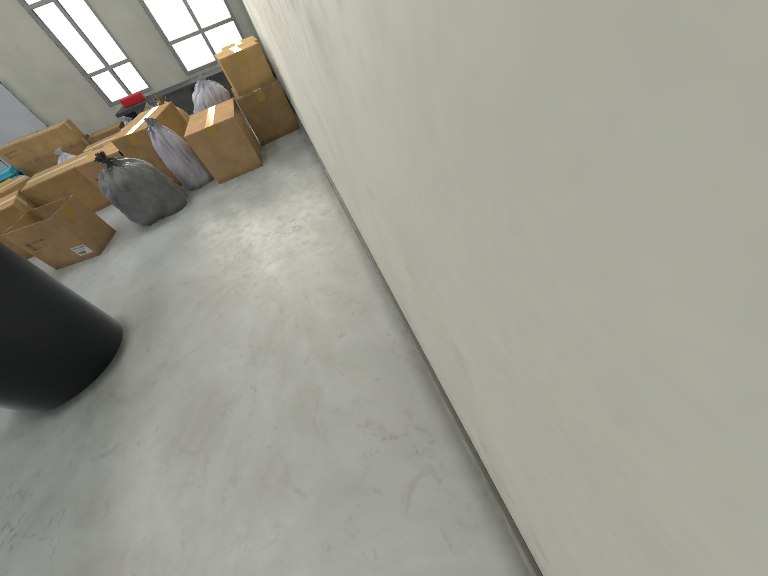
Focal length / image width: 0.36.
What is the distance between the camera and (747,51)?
3.9 cm

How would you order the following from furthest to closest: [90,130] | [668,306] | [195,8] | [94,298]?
[90,130], [195,8], [94,298], [668,306]

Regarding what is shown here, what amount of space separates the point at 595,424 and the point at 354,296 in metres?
0.902

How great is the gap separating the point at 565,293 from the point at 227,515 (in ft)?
2.896

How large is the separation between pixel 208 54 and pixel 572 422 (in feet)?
13.793

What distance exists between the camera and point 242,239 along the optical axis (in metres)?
1.394

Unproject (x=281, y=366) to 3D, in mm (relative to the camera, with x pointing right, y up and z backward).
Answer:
(-310, -237, -895)

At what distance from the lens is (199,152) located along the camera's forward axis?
1709mm

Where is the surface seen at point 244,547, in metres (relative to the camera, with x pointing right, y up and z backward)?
(-0.297, -0.553, -0.630)

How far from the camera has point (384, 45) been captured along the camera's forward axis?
14.8cm

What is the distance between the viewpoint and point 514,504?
0.403 m

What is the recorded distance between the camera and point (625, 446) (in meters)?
0.103

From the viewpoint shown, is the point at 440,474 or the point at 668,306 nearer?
the point at 668,306

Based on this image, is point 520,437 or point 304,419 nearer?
point 520,437

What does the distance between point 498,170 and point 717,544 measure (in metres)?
0.126

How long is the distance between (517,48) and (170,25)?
164.12 inches

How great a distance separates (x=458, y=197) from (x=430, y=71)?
0.053 meters

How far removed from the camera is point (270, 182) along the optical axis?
1.701 m

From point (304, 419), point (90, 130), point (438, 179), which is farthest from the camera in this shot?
point (90, 130)

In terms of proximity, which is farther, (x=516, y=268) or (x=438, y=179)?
(x=438, y=179)

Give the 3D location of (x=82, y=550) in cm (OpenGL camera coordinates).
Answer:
(-72.0, -62.7, -70.7)

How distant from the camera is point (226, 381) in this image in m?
0.910

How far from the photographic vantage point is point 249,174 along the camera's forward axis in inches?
72.63
